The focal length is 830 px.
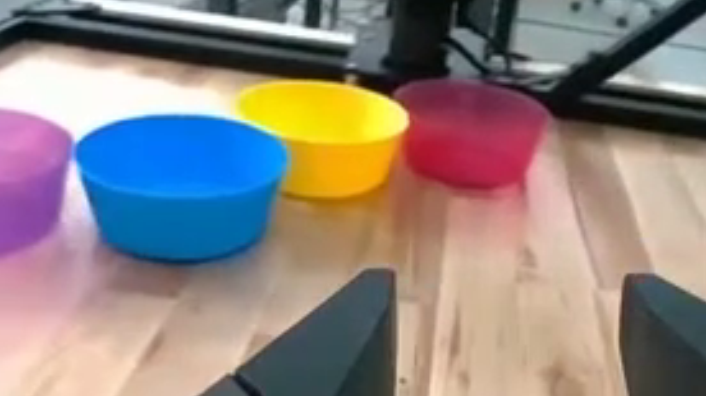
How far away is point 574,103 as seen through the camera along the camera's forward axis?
757 millimetres

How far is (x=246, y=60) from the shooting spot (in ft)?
2.66

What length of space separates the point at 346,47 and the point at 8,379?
0.54m

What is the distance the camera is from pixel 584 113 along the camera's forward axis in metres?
0.76

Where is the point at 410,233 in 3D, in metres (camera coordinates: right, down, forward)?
(0.038, 0.023, 0.534)

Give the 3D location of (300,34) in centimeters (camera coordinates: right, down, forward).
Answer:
(-5.3, -17.3, 88.1)

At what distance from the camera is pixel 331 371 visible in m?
0.08

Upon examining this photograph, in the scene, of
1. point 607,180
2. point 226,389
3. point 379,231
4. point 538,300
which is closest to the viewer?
point 226,389

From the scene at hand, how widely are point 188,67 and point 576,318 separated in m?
0.48

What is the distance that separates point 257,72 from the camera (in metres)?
0.81

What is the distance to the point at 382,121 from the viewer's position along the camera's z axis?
609 mm

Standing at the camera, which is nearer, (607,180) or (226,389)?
(226,389)

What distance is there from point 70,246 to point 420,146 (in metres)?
0.25

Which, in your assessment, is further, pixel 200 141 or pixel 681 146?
pixel 681 146

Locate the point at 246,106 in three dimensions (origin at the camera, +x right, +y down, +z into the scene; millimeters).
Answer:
(-73, -66, 598)

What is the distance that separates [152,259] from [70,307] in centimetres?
5.9

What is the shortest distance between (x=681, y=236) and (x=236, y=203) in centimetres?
30.7

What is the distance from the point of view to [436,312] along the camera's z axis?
1.494 ft

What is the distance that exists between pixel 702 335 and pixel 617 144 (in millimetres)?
661

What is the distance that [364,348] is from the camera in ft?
0.27

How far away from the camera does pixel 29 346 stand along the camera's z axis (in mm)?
409

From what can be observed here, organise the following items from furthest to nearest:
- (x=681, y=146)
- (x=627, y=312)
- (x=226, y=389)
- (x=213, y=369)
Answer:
(x=681, y=146) > (x=213, y=369) > (x=627, y=312) > (x=226, y=389)

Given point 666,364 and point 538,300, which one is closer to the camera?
point 666,364
